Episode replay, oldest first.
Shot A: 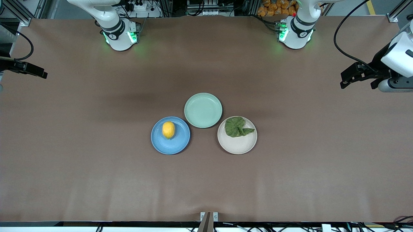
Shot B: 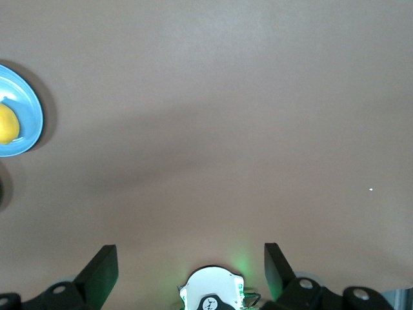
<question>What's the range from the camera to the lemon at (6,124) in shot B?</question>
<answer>Depth: 0.49 m.</answer>
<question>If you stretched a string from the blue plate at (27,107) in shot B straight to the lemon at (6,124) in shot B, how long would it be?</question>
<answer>The distance is about 0.06 m.</answer>
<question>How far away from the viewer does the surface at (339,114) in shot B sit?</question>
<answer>Depth: 0.58 m.</answer>
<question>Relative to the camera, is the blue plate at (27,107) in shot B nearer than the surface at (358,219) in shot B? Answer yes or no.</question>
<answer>yes</answer>
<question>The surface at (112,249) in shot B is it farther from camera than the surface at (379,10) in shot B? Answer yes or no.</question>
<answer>no</answer>
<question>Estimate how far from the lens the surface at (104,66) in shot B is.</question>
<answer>Its depth is about 0.51 m.</answer>
